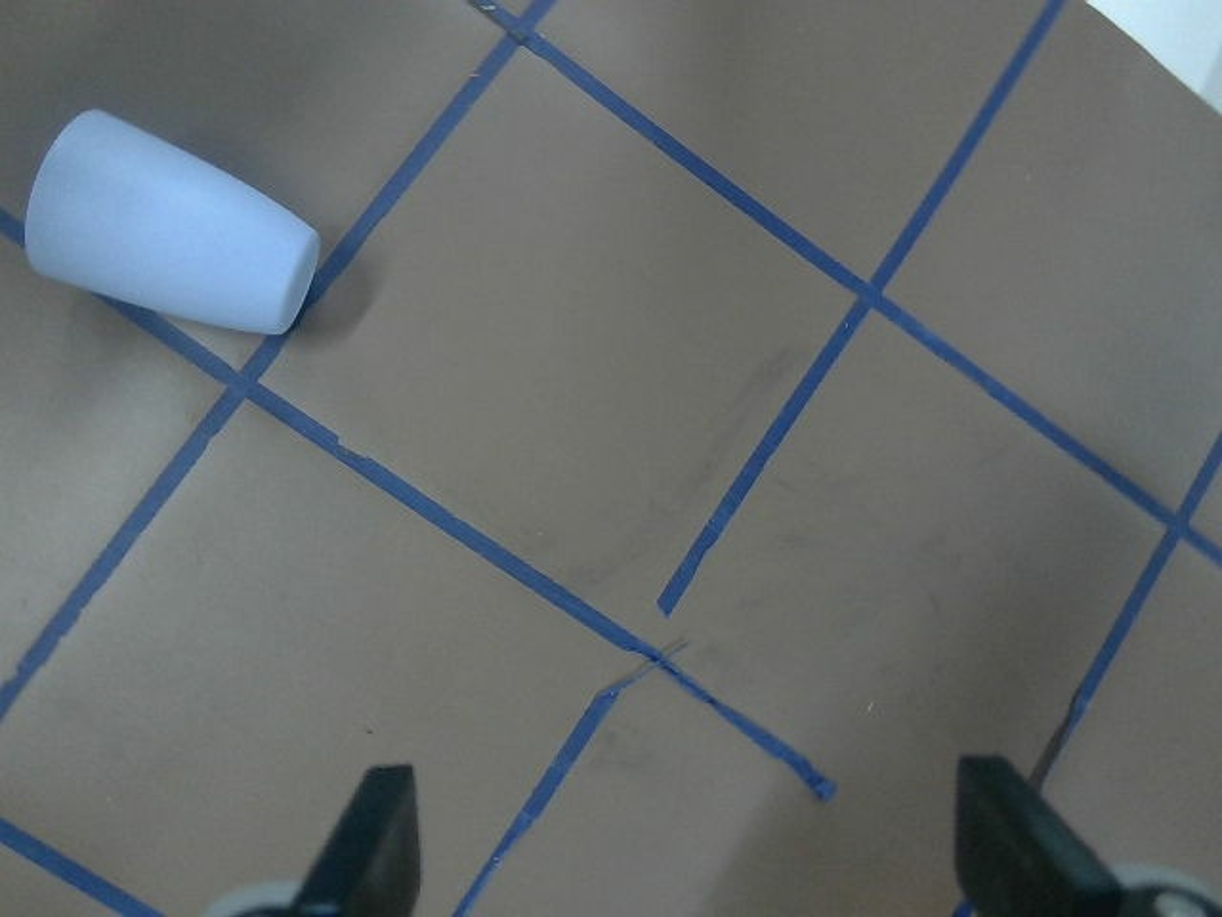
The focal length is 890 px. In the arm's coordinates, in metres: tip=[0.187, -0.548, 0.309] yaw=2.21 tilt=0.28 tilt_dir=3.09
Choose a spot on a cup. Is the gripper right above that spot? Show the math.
Cup: pixel (134, 220)
Going straight down, the gripper lands at: (540, 637)
Gap right in the image ~ -0.177 m
Gap up in the image ~ 0.188 m
Image right, in the arm's axes = (cos(yaw), sin(yaw)) = (cos(2.21), sin(2.21)) = (-0.597, 0.803)
Image up, in the arm's axes = (-sin(yaw), cos(yaw)) = (-0.803, -0.597)
Move = gap right * image right + gap up * image up = -0.177 * (-0.597, 0.803) + 0.188 * (-0.803, -0.597) = (-0.045, -0.254) m
Goal = tip + move = (0.187, -0.548) + (-0.045, -0.254) = (0.142, -0.802) m
Length of the move = sqrt((-0.045)**2 + (-0.254)**2) = 0.258 m
Lined up (within 0.02 m)? 0.258 >= 0.02, so no
